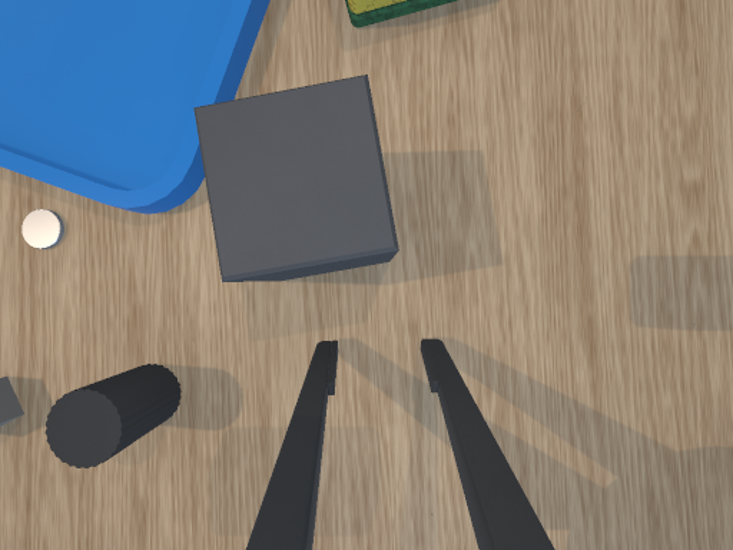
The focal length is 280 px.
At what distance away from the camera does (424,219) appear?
130 millimetres

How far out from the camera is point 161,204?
12.5cm

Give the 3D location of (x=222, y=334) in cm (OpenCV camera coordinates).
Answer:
(-6.6, 2.7, 13.1)

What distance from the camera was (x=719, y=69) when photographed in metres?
0.128

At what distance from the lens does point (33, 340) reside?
0.437 ft

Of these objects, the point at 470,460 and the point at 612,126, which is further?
the point at 612,126

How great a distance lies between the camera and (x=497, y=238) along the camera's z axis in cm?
12.9

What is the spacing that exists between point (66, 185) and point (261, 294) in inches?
3.73

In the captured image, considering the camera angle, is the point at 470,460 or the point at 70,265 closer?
the point at 470,460

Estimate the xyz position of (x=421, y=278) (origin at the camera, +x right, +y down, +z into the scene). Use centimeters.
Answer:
(2.5, 0.2, 12.9)

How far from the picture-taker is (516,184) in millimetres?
129

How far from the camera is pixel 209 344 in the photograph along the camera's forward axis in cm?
13.1

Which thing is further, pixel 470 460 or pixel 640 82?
pixel 640 82

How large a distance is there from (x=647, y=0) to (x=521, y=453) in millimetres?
213

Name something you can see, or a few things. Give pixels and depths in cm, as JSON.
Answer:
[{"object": "coin", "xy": [43, 229], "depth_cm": 13.2}, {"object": "tray", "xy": [118, 92], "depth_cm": 13.2}, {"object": "cube", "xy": [297, 182], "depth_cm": 8.0}, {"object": "cap", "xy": [110, 414], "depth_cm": 10.0}]

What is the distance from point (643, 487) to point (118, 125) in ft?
0.943

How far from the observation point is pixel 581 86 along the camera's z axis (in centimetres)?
12.9

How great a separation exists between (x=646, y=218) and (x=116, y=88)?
24.9 cm
